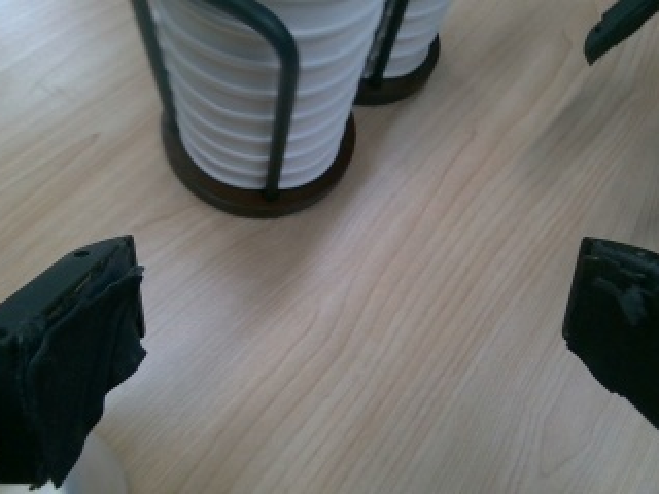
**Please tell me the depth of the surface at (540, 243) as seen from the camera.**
26.2 centimetres

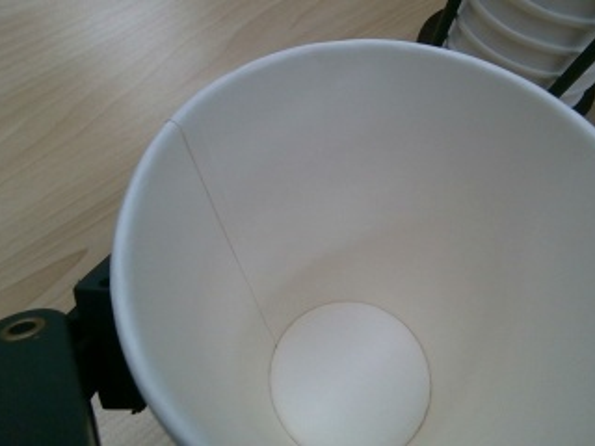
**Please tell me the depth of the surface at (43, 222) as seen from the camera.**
18.7 centimetres

